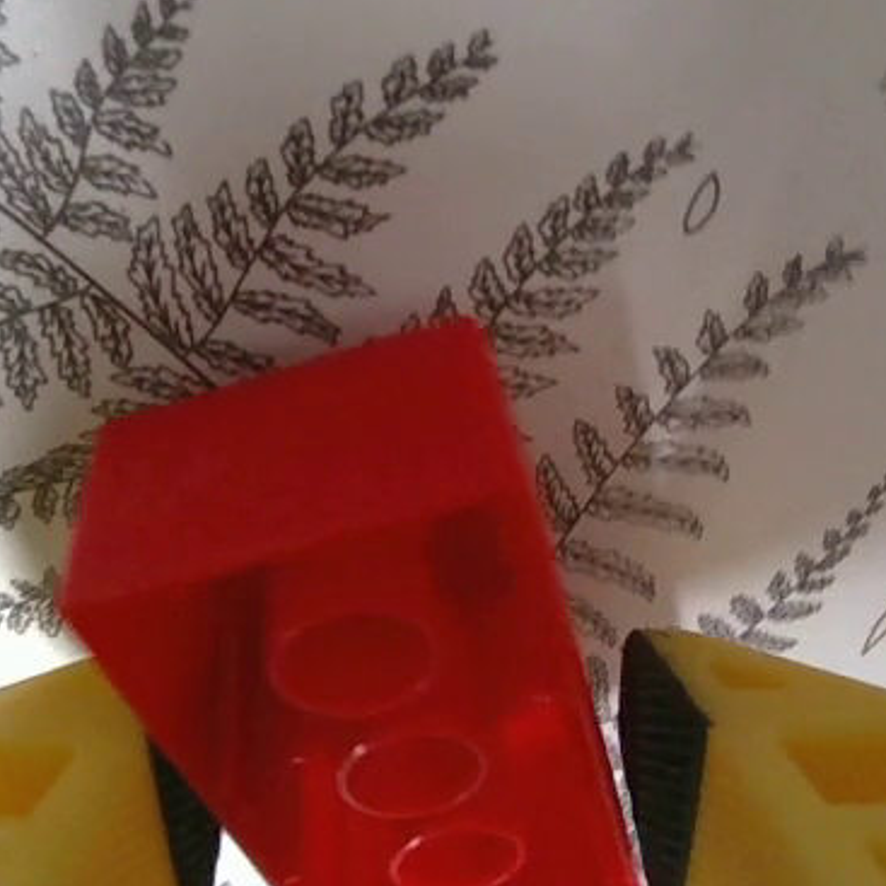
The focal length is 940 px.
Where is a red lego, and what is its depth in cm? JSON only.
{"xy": [312, 583], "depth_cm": 6.2}
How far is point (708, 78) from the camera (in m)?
0.069
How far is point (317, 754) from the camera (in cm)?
7.2
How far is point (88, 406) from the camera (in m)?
0.079
